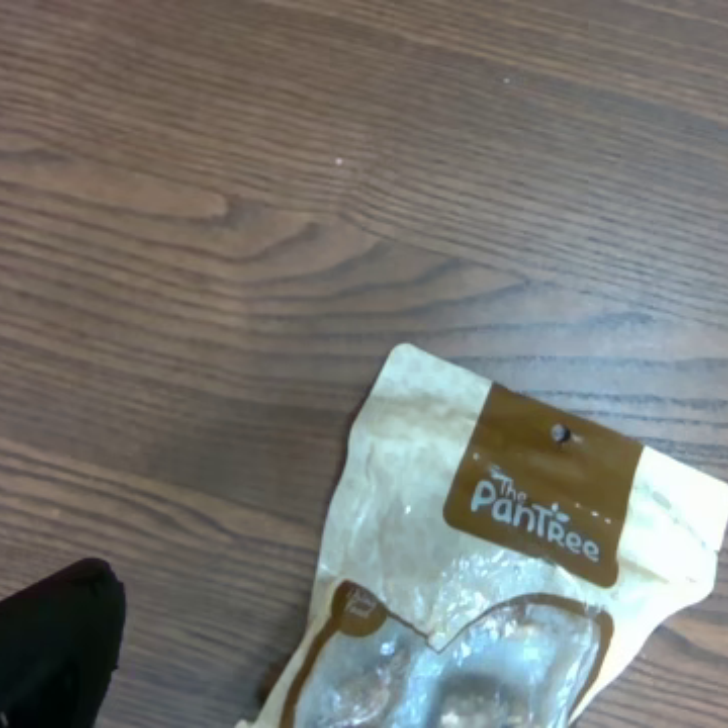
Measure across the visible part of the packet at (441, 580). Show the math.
True size ≈ 13.8 cm
Edges: (324, 536), (636, 655)
Size in pixels = sqrt((636 - 324)^2 + (655 - 536)^2) = 334 px
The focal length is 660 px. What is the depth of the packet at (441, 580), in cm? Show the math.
Depth = focal length * true size / size in pixels = 660 * 13.8 / 334 = 27.3 cm
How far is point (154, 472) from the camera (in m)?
0.275
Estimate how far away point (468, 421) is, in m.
0.279
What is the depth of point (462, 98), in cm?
29.1
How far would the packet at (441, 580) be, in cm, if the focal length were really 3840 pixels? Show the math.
Depth = focal length * true size / size in pixels = 3840 * 13.8 / 334 = 158.7 cm
